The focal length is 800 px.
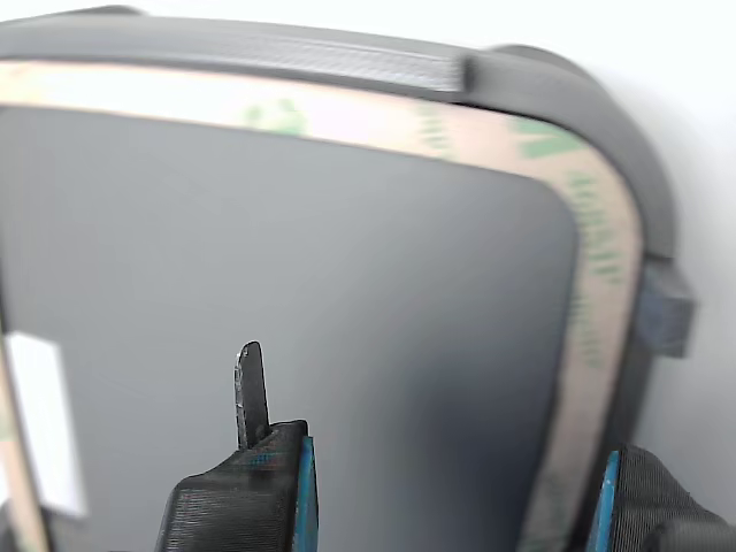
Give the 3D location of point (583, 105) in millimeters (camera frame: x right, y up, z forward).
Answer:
(36, 34, 135)

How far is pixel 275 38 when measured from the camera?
12.3 centimetres

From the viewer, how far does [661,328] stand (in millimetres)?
134

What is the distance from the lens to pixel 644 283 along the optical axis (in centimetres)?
14.5

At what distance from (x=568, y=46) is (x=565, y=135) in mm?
54

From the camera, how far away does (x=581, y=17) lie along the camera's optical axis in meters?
0.177

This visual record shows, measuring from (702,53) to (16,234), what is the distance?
175 mm

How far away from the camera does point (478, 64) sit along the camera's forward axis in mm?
135

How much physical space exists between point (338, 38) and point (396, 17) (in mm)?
69

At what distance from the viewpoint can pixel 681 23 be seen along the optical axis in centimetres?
17.3

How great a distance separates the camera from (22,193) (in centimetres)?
16.6

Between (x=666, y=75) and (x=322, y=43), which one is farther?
(x=666, y=75)

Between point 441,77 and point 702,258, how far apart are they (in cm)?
11.2

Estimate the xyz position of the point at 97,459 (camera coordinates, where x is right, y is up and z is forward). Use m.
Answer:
(-0.078, -0.046, 0.202)

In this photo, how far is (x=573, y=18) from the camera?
0.584ft

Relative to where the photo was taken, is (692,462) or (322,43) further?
(692,462)

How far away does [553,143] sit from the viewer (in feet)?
0.458

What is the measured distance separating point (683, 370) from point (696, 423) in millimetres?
19

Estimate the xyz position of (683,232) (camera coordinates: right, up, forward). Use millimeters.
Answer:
(80, 16, 195)

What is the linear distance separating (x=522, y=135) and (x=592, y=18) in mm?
60

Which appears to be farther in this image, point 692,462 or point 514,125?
point 692,462
